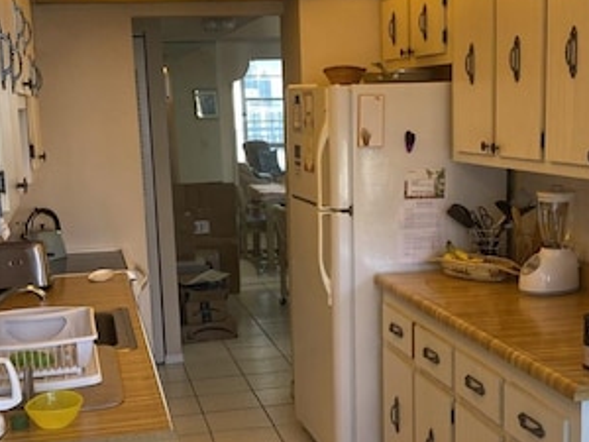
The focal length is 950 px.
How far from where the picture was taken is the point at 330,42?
495 centimetres

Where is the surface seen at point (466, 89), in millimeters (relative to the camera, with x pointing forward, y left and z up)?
(3869, -691, 526)

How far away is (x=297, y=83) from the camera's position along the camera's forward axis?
506cm

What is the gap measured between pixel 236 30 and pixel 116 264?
408 cm

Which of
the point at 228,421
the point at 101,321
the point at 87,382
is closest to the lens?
the point at 87,382

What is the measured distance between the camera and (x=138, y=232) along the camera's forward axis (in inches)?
218

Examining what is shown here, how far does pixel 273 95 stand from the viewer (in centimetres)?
1075

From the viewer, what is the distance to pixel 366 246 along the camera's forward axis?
402cm

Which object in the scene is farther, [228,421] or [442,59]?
[228,421]

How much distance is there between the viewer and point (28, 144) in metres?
3.37

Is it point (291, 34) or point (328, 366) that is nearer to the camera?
point (328, 366)

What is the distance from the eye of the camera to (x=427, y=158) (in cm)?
405

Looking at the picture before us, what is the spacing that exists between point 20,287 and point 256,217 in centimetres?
563

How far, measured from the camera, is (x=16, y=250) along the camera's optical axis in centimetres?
397

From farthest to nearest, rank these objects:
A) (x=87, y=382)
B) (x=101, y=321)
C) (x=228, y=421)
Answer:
1. (x=228, y=421)
2. (x=101, y=321)
3. (x=87, y=382)

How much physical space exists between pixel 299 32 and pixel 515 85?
1.76 meters

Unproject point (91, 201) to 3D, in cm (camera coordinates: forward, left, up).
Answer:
(548, 116, 11)

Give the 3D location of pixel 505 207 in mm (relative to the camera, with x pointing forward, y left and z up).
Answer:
(4108, -910, 57)

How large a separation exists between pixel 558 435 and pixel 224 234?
17.2 ft

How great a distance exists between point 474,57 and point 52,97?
2.61m

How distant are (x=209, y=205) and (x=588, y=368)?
530cm

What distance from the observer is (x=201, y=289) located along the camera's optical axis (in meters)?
6.81

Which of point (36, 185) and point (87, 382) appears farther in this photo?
point (36, 185)
